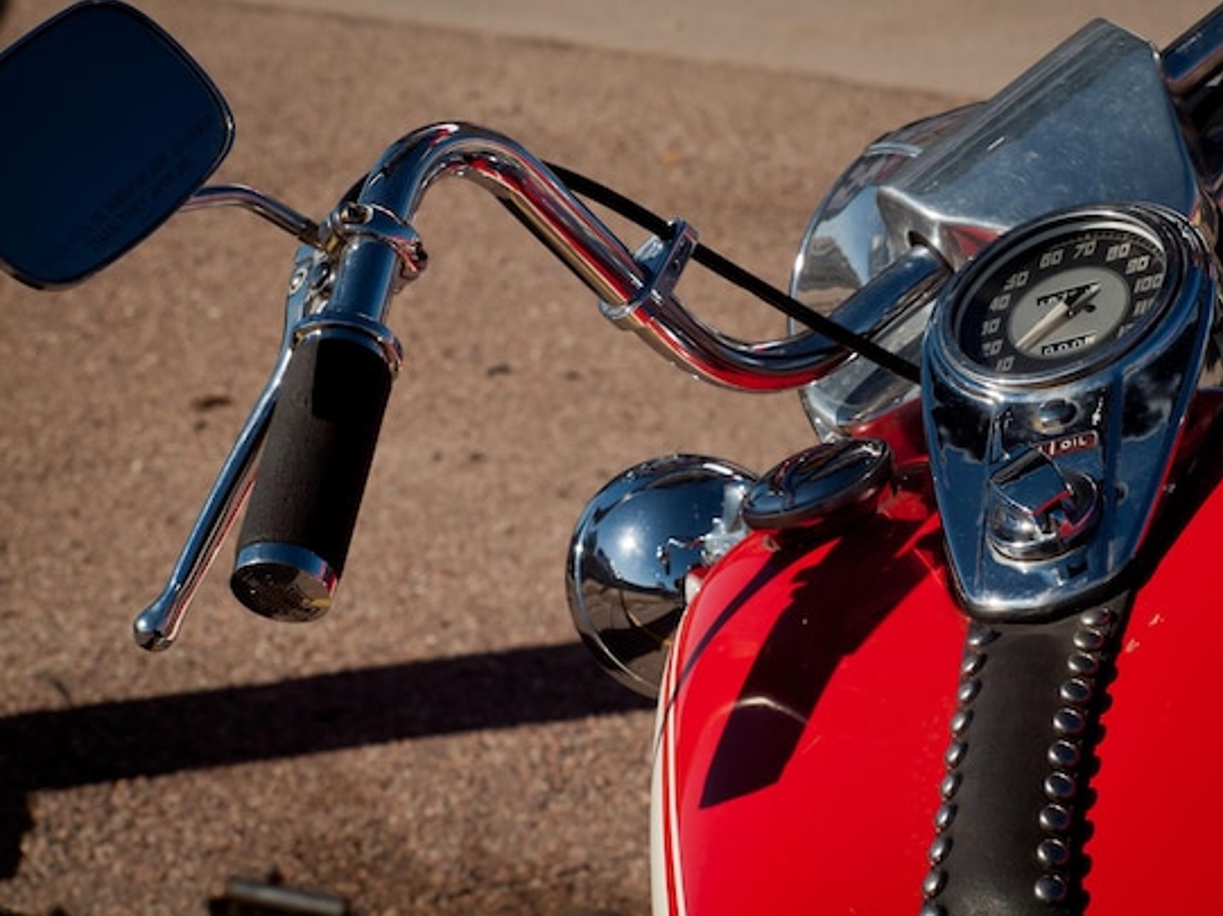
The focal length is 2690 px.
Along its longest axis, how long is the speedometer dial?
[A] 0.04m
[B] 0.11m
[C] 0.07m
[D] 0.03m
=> [B]
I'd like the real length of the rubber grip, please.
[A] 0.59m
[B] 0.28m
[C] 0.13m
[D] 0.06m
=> [C]
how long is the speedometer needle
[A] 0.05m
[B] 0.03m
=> [A]
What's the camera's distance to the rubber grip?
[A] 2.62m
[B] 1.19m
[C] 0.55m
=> [B]
